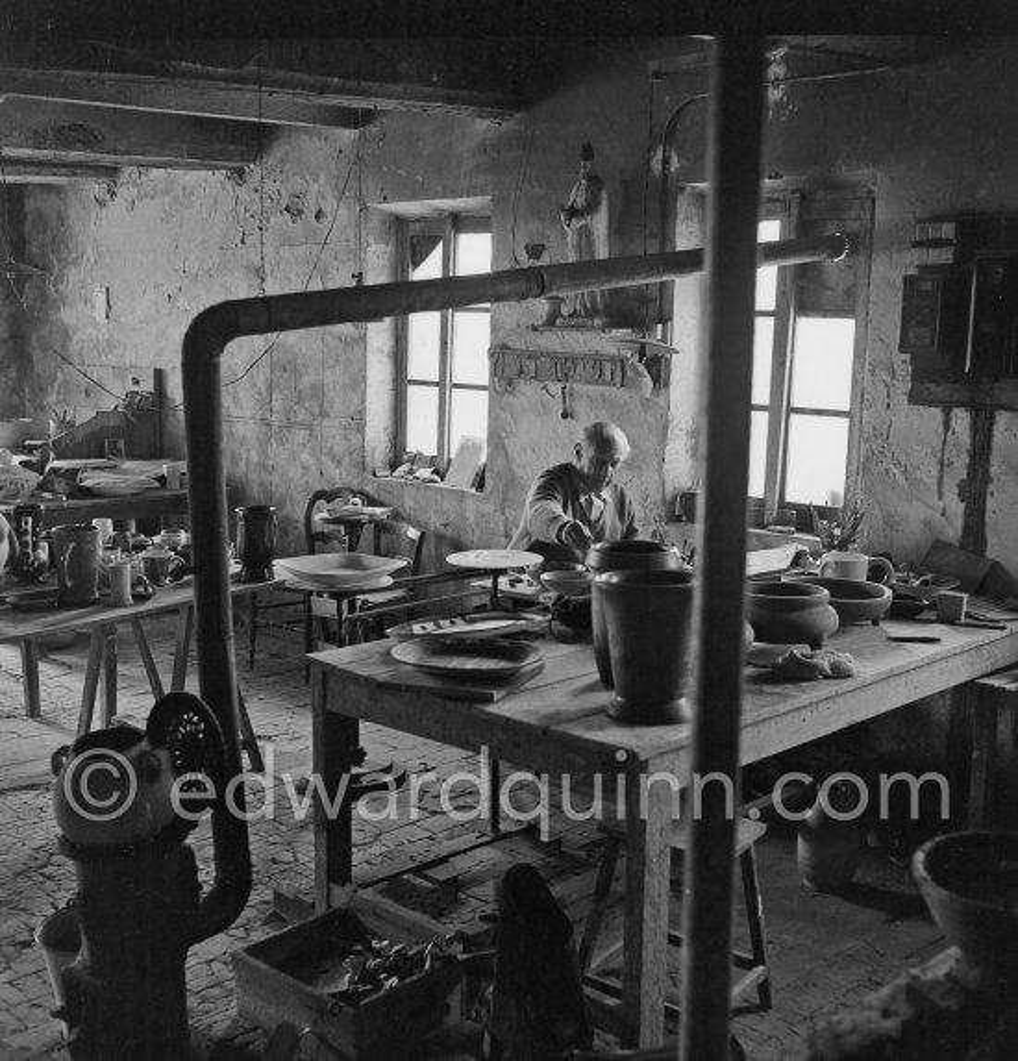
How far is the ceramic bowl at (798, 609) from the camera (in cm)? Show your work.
Edges: (747, 613), (837, 613)
Physical size ≈ 33.5 cm
Size in pixels = 837 - 747 = 90 px
Focal length ≈ 1340 px
Depth = focal length · physical size / size in pixels = 1340 · 33.5 / 90 = 498.8 cm
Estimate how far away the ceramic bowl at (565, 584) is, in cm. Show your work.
Edges: (540, 582), (591, 581)
Physical size ≈ 22.4 cm
Size in pixels = √((591 - 540)² + (582 - 581)²) = 51 px
Depth = focal length · physical size / size in pixels = 1340 · 22.4 / 51 = 588.5 cm
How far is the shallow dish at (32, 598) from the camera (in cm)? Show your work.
Edges: (0, 600), (58, 597)
Physical size ≈ 26.7 cm
Size in pixels = √((58 - 0)² + (600 - 597)²) = 58 px
Depth = focal length · physical size / size in pixels = 1340 · 26.7 / 58 = 616.9 cm
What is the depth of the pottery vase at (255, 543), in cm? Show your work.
Edges: (255, 504), (255, 582)
Physical size ≈ 39.7 cm
Size in pixels = 582 - 504 = 78 px
Depth = focal length · physical size / size in pixels = 1340 · 39.7 / 78 = 682.0 cm
